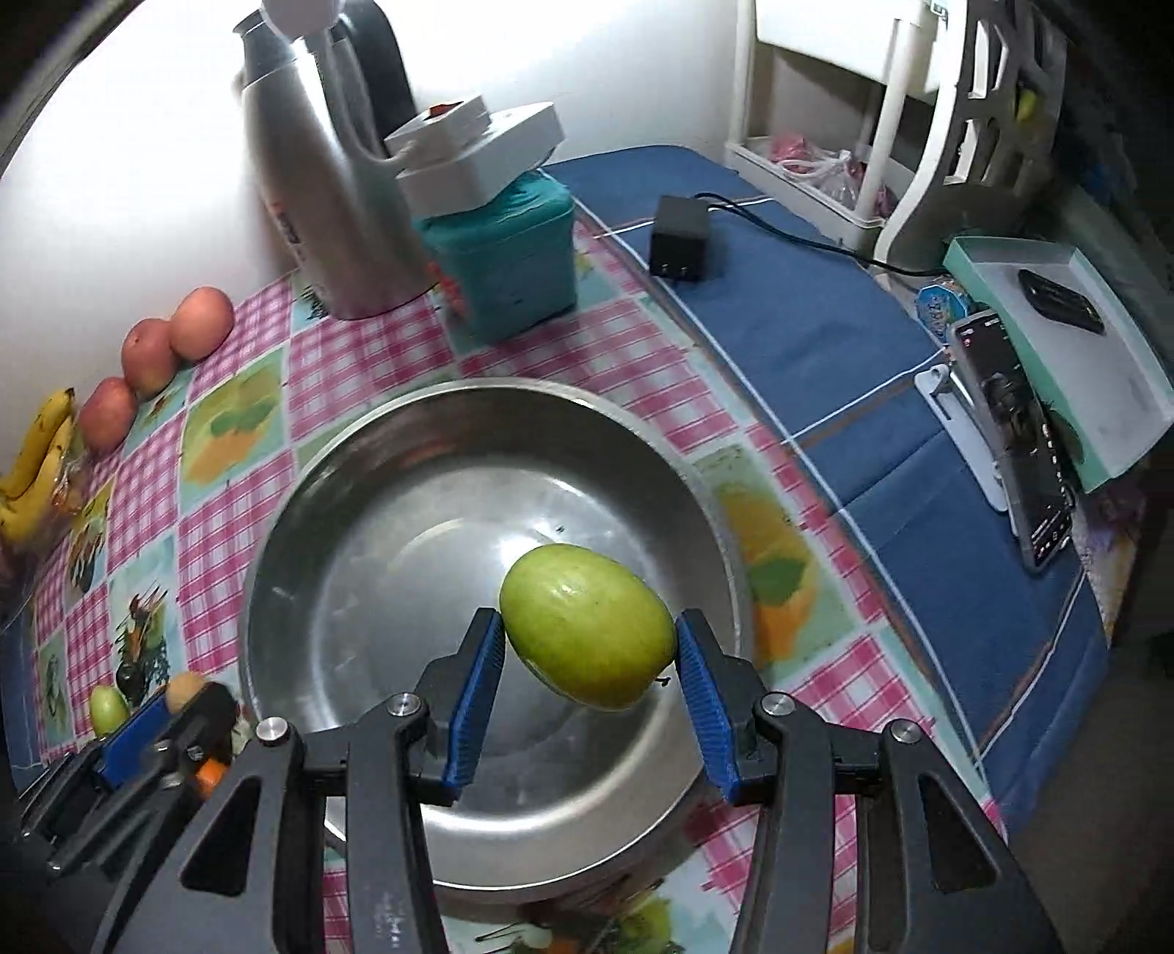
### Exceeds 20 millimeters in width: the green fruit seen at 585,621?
Yes

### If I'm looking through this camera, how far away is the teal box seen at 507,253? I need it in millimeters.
211 millimeters

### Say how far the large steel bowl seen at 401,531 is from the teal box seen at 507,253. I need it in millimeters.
157 millimeters

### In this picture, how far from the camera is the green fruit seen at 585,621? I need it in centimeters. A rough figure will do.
10 centimeters

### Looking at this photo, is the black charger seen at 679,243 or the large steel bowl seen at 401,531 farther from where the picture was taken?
The black charger

